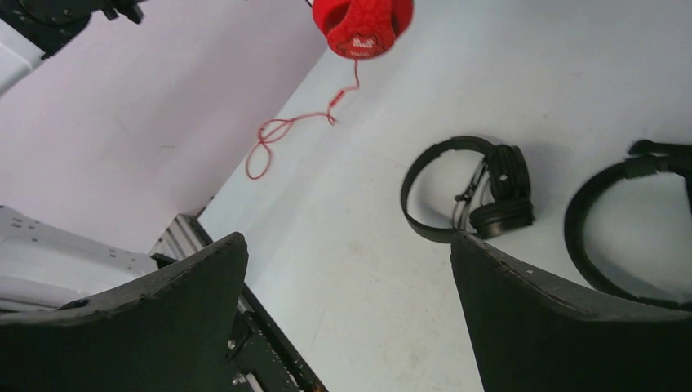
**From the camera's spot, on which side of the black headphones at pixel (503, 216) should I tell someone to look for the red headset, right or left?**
left

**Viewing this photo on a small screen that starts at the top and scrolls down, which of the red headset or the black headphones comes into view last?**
the black headphones

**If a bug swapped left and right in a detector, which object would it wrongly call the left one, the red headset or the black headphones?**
the black headphones

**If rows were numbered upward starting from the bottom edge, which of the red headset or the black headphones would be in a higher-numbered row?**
the red headset

